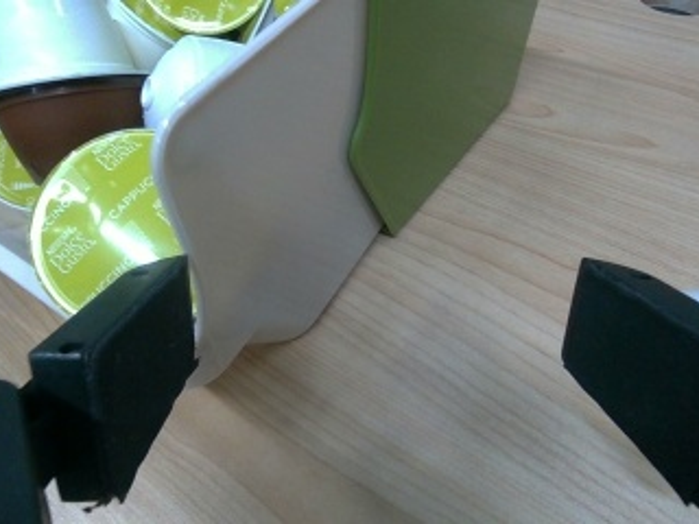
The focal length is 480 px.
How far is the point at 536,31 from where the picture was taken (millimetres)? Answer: It's about 308 millimetres away.
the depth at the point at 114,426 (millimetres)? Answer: I'd say 64 millimetres.
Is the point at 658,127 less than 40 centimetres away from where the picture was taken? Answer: yep
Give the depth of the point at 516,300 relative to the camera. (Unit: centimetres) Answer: The point at 516,300 sits about 18.6 centimetres away.
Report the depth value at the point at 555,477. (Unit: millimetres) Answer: 147 millimetres from the camera.
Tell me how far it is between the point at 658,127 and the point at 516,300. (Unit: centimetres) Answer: I'd say 13.8 centimetres.
